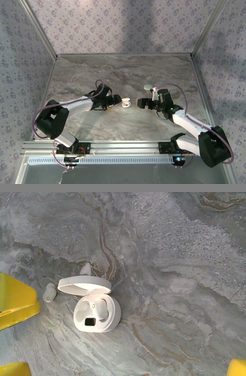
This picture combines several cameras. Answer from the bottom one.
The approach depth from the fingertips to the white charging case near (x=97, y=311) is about 10 cm.
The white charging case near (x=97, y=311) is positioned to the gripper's left.
